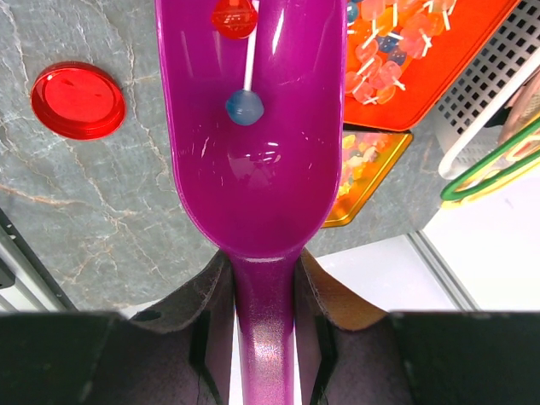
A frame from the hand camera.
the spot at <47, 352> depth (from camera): 32 mm
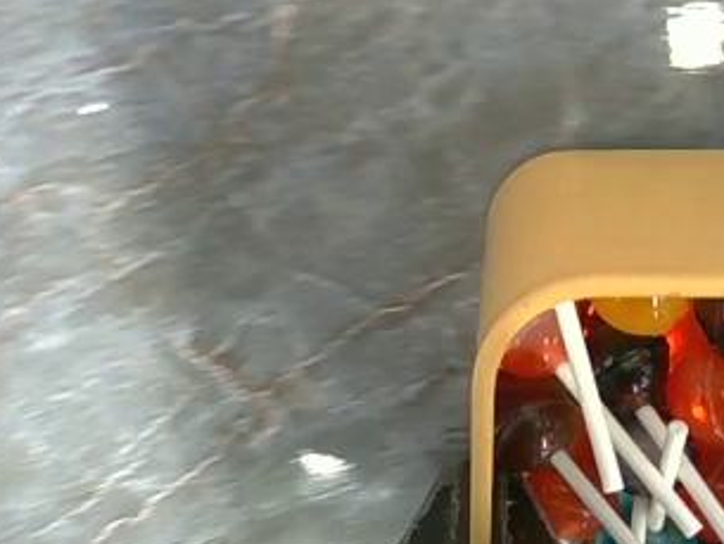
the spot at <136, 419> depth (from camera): 146 mm
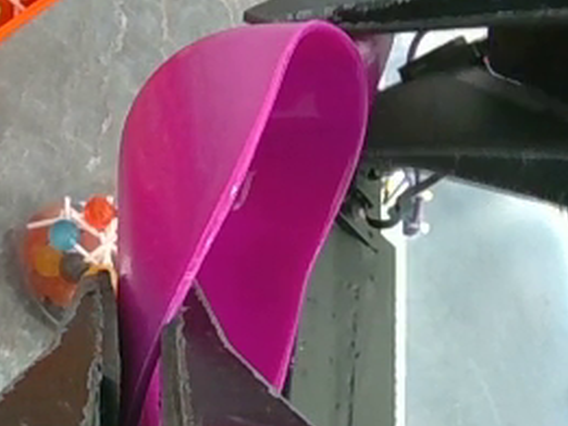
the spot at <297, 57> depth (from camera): 189 mm
